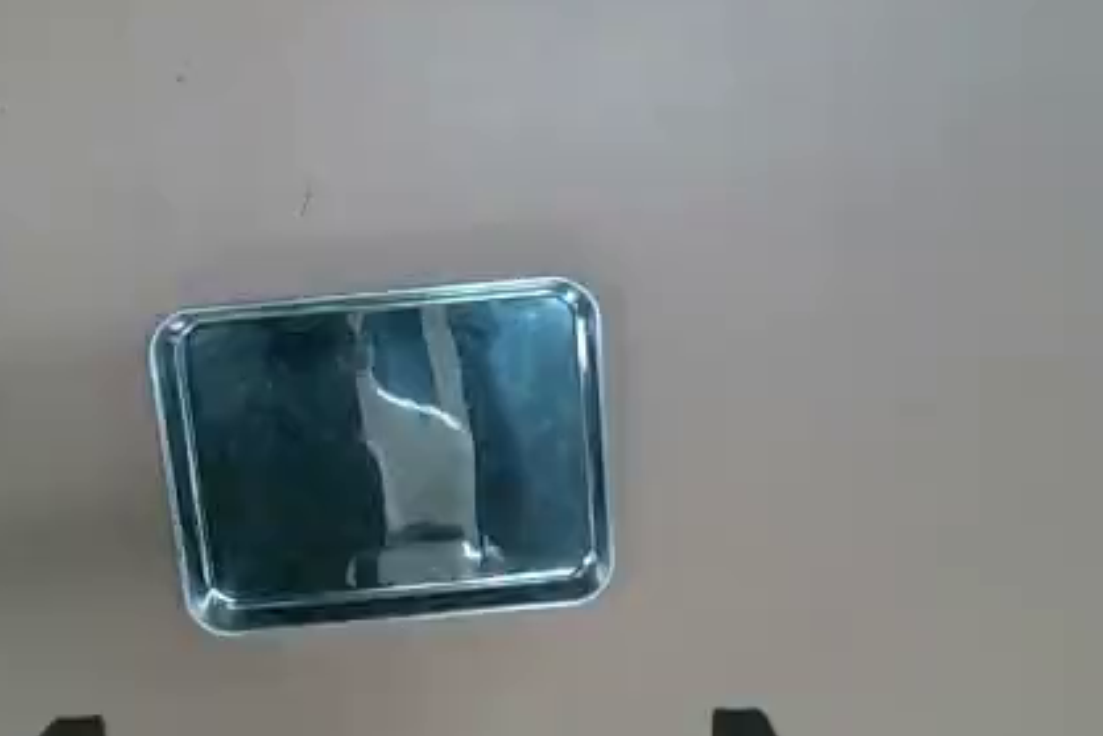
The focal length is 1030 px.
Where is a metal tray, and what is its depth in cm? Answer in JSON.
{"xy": [386, 455], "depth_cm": 62.5}
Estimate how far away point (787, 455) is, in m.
0.637
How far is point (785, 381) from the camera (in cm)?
62.8
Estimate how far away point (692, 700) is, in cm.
66.5
